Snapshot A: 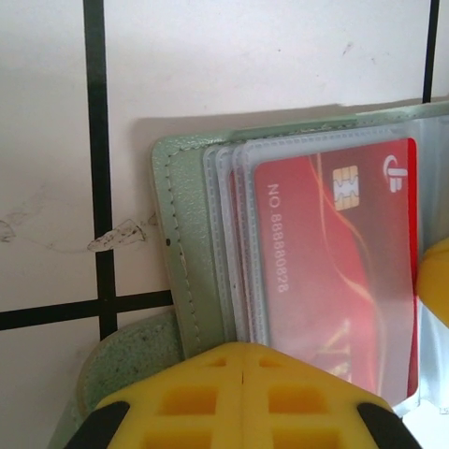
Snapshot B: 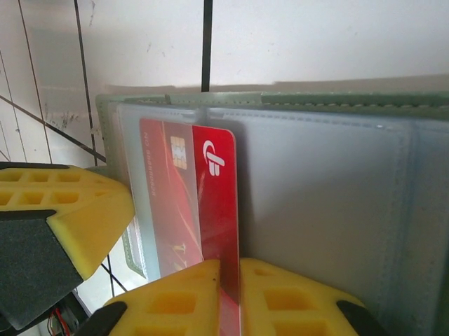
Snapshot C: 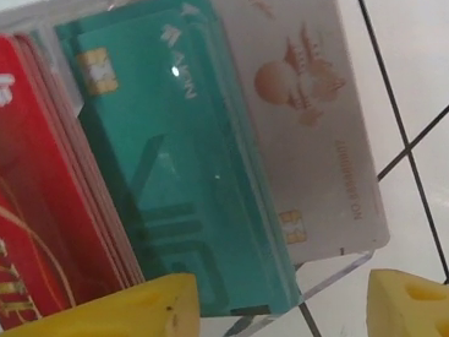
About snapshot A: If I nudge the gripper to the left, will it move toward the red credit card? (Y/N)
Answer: N
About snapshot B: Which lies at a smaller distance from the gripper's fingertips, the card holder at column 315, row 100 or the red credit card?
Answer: the red credit card
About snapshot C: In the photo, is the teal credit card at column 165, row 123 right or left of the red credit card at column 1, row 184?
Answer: right
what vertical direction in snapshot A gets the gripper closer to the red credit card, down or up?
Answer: up
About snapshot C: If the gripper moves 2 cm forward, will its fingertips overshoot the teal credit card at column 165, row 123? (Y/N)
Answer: N
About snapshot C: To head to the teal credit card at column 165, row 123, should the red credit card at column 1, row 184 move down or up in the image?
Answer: up
